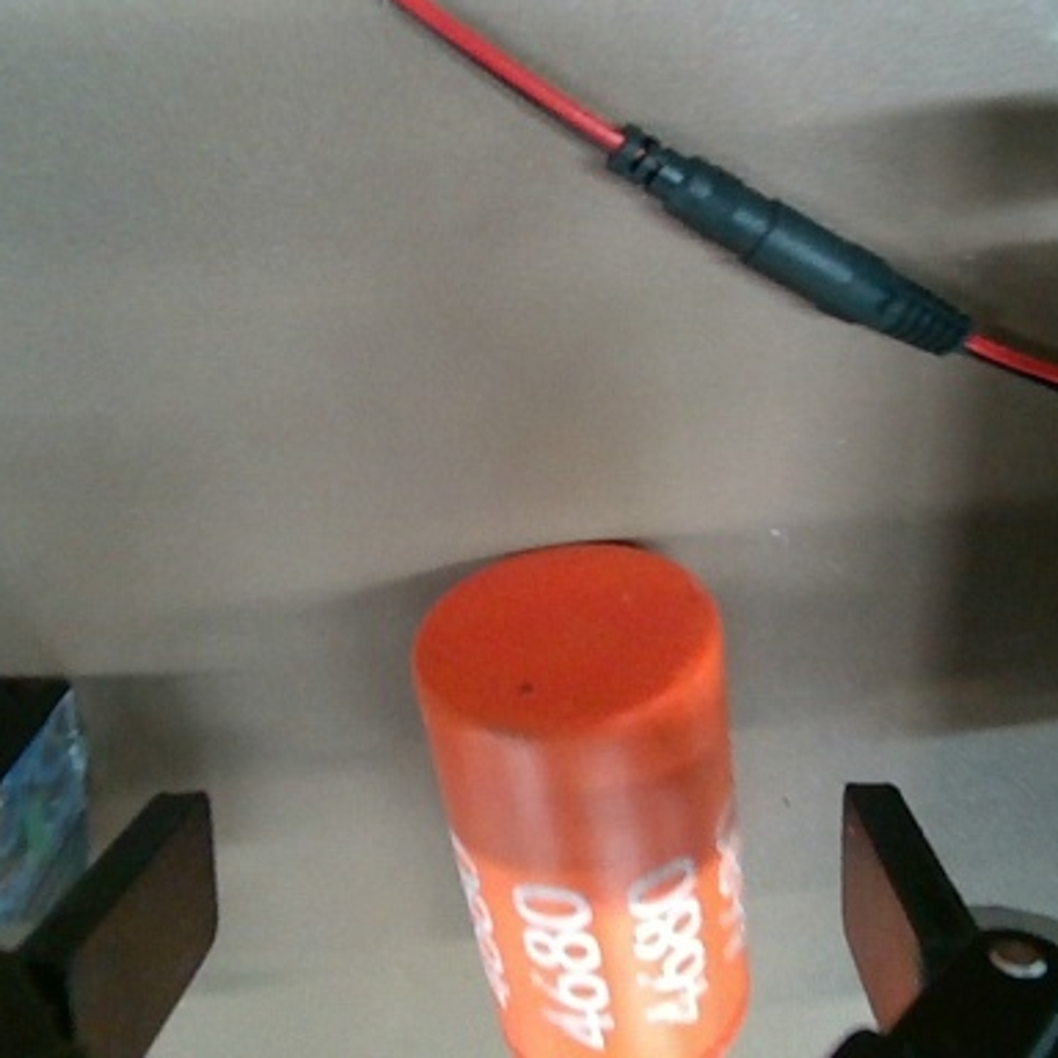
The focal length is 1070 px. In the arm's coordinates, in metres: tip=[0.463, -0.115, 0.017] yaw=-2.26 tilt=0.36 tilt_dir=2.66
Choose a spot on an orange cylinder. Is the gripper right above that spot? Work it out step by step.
Orange cylinder: pixel (577, 797)
Going straight down, the gripper lands at: (534, 812)
Offset right in the picture: about 0.006 m
Offset up in the picture: about 0.016 m
Picture right, in the arm's axes = (cos(yaw), sin(yaw)) = (cos(-2.26), sin(-2.26)) = (-0.636, -0.772)
Picture up, in the arm's axes = (-sin(yaw), cos(yaw)) = (0.772, -0.636)
Move = offset right * picture right + offset up * picture up = 0.006 * (-0.636, -0.772) + 0.016 * (0.772, -0.636) = (0.009, -0.015) m
Goal = tip + move = (0.463, -0.115) + (0.009, -0.015) = (0.472, -0.130) m
Distance to move = sqrt(0.009^2 + (-0.015)^2) = 0.017 m
Lined up (within 0.02 m)? 0.017 < 0.02, so yes
